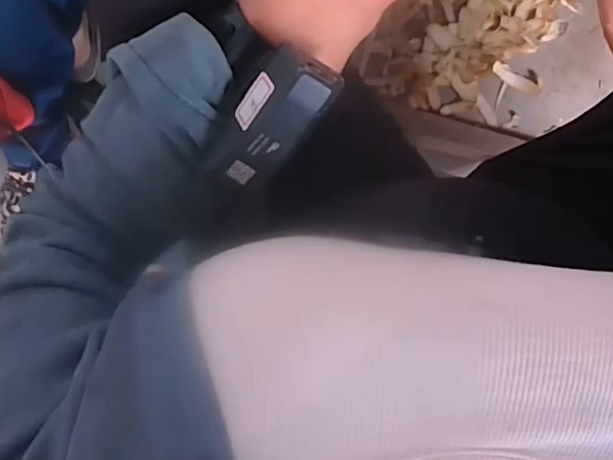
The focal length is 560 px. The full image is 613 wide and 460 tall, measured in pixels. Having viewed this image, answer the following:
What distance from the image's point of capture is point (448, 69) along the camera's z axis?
2.249ft

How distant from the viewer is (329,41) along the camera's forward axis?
26.2 centimetres

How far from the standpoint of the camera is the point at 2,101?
49.5 centimetres

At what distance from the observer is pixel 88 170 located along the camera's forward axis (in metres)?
0.276

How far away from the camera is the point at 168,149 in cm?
26.1

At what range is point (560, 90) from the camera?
0.662 m

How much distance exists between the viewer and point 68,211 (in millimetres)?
282

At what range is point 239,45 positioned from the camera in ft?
0.823

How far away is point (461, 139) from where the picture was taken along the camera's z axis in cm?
66.7
